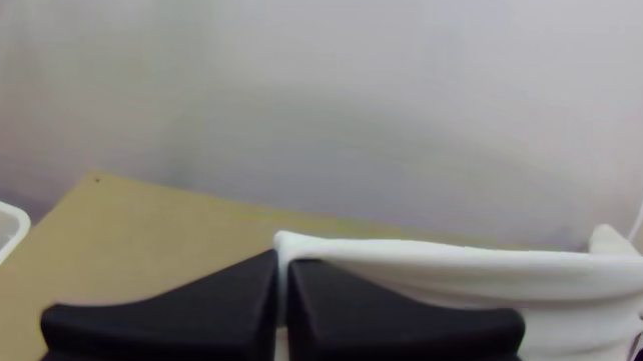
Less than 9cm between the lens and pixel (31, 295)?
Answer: No
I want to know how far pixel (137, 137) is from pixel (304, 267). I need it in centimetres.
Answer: 54.2cm
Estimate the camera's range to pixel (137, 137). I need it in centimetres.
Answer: 52.1cm
